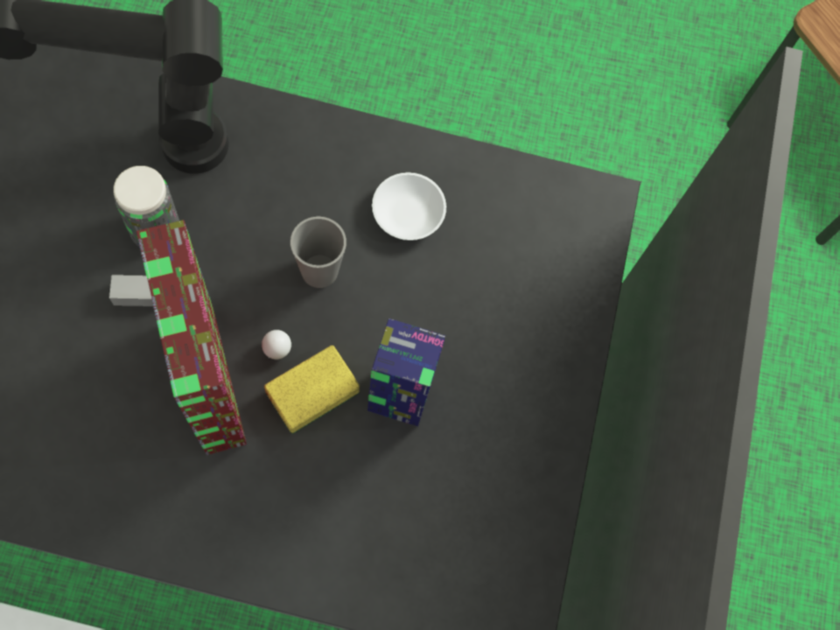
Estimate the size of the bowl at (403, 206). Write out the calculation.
Real size ≈ 10.6 cm
Edges: (373, 206), (445, 206)
Size in the image = 445 - 373 = 72 px
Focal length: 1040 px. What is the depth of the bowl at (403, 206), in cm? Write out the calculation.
Distance from the camera = focal length × real size / size in the image = 1040 × 10.6 / 72 = 153.1 cm
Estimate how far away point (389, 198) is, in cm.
154.0
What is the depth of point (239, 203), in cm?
152.8
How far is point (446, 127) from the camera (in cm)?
267.8
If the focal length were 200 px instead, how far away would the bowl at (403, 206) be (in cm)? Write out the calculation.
Distance from the camera = focal length × real size / size in the image = 200 × 10.6 / 72 = 29.4 cm
